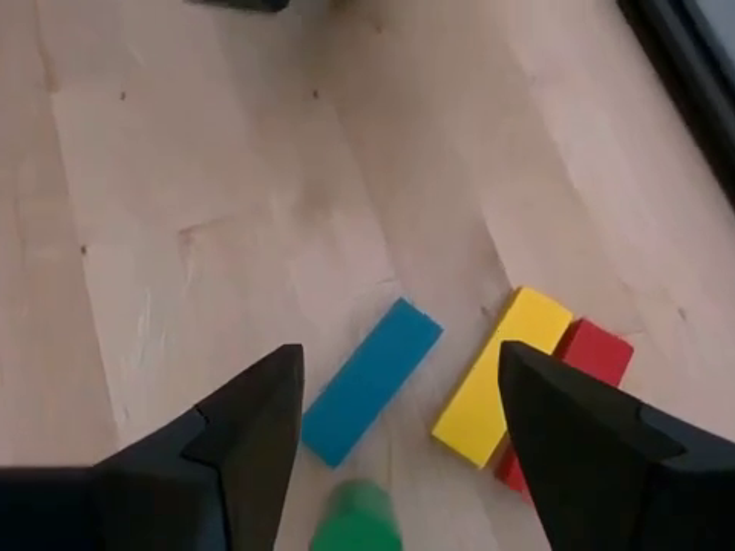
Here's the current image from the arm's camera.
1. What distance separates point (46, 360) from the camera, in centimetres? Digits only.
21.9
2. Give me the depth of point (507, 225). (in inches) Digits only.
9.1
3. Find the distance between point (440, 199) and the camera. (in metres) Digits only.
0.236
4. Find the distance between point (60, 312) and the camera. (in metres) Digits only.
0.225
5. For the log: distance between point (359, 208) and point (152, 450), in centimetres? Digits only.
18.4
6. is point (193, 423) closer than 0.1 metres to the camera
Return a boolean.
True
